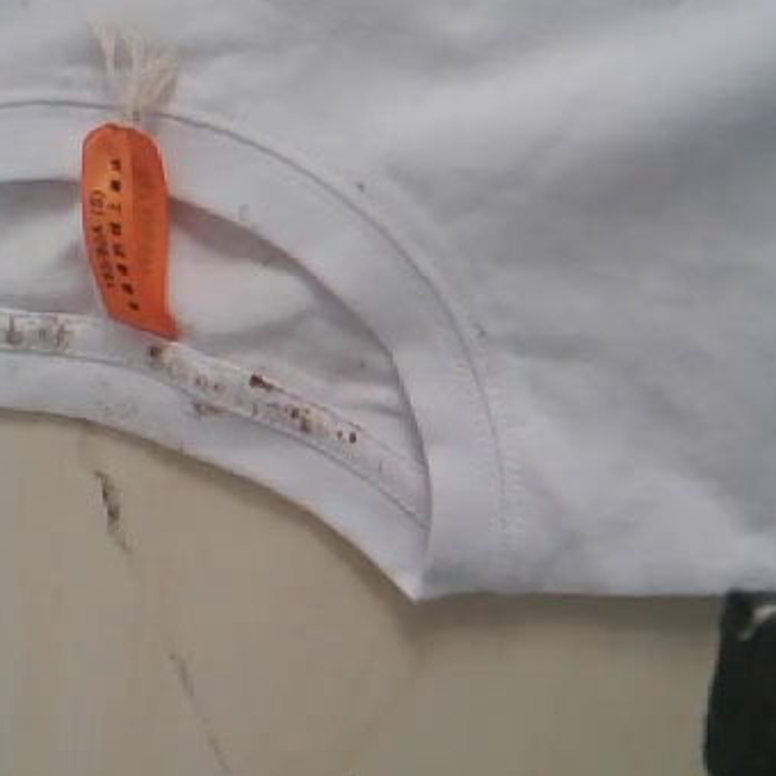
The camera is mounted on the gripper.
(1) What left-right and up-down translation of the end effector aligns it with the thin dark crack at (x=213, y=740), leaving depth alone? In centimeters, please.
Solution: 1.5 to the left and 11.6 down
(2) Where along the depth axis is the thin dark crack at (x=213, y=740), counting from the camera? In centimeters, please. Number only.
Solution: 28.6
